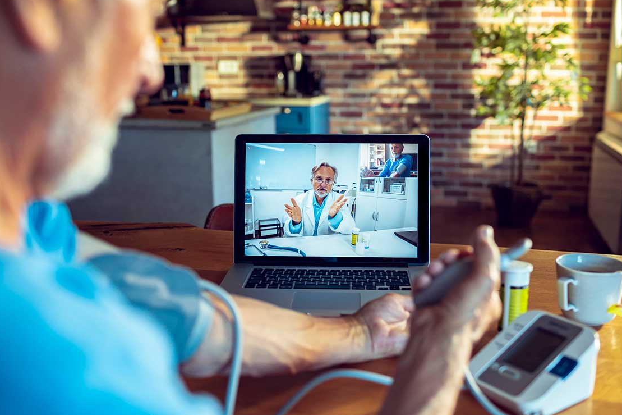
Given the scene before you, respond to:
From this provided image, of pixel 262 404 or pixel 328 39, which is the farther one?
pixel 328 39

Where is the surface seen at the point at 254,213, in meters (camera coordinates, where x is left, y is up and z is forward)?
(0.11, -0.01, 1.29)

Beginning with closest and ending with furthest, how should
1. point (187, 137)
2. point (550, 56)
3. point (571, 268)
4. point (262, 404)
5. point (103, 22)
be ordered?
point (103, 22), point (262, 404), point (571, 268), point (187, 137), point (550, 56)

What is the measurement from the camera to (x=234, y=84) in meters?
5.55

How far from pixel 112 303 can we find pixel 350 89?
16.4ft

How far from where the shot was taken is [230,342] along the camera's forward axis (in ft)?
2.68

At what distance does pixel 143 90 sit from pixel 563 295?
712 millimetres

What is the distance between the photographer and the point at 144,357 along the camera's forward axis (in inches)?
15.2

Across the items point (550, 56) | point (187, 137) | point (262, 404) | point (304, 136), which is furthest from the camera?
point (550, 56)

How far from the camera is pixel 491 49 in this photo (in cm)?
435

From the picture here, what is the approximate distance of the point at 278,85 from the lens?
207 inches

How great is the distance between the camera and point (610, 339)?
0.94 meters

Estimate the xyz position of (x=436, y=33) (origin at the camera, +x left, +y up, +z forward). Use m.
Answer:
(-1.00, 1.38, 4.97)

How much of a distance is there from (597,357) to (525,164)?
432 centimetres

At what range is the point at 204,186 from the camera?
3382 millimetres

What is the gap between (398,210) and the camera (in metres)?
1.26

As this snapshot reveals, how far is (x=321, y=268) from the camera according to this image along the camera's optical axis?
125 cm

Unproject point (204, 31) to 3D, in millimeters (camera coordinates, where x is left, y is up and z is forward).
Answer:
(936, 1547, 5530)

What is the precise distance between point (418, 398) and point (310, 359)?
301 mm

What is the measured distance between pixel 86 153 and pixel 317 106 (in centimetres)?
463

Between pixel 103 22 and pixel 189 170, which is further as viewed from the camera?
pixel 189 170

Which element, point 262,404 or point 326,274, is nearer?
point 262,404

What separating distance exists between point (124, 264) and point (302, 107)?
13.6ft
